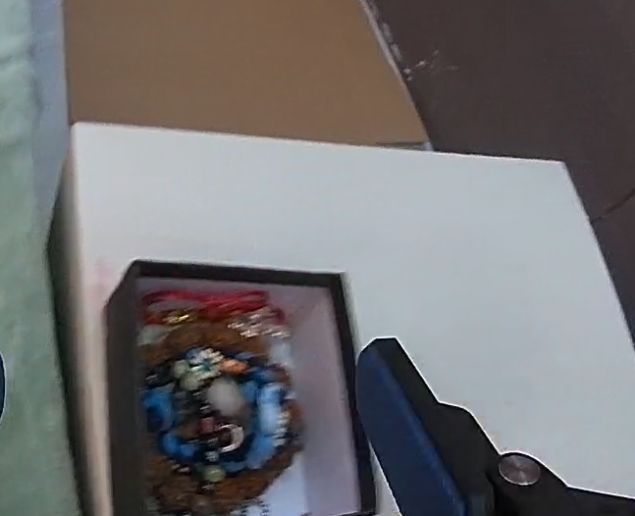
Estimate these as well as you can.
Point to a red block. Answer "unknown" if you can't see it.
unknown
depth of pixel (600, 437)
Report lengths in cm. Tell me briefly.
Estimated at 42.3cm.
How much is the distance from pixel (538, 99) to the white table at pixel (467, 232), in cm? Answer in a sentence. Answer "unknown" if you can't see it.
I get 62.6cm.
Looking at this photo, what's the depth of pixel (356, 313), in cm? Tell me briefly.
36.2cm or so.
